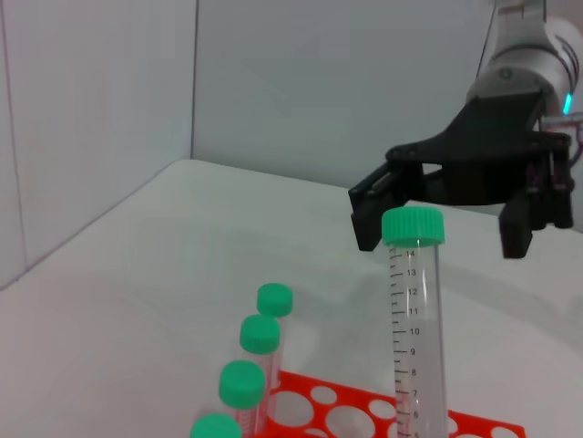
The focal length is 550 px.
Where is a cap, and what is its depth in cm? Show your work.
Location: (241, 385)
Edges: (241, 360), (241, 409)
Size in pixels = 409 - 360 = 49 px
Real size ≈ 2.2 cm
Distance = focal length · real size / size in pixels = 550 · 2.2 / 49 = 24.7 cm
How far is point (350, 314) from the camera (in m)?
0.51
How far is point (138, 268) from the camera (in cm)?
53.7
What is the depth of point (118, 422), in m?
0.37
